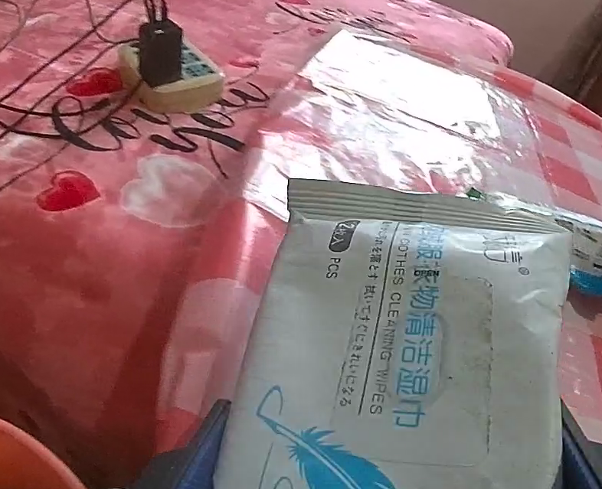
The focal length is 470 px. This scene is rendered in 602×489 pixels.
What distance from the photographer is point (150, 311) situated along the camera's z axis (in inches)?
11.41

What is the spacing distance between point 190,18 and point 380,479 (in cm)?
85.4

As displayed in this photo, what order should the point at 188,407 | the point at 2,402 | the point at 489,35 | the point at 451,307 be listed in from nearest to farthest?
the point at 451,307, the point at 188,407, the point at 2,402, the point at 489,35

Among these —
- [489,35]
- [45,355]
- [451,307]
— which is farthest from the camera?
[489,35]

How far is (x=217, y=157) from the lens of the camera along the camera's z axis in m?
0.441

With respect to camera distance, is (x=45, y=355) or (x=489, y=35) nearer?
(x=45, y=355)

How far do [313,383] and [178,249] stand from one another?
24.5cm

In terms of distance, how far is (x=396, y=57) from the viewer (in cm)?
48.5

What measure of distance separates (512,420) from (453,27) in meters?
1.354

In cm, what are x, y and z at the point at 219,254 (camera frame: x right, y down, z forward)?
(-3.3, 0.4, 19.0)

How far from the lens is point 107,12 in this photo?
0.756 metres

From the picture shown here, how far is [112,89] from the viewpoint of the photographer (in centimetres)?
52.3

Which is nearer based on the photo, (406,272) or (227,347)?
(406,272)

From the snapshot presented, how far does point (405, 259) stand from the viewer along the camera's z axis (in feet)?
0.390

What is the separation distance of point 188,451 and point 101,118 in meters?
0.449

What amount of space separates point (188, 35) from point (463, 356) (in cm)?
74.2

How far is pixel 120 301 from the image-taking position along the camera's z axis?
0.292 m

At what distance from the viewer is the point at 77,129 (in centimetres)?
43.3

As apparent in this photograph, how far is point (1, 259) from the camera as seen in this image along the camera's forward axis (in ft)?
1.025

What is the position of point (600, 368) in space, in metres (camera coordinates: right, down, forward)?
(0.148, 0.061, 0.194)

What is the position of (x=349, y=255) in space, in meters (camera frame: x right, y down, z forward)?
(0.013, 0.003, 0.124)

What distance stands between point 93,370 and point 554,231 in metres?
0.276

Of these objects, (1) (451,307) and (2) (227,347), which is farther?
(2) (227,347)
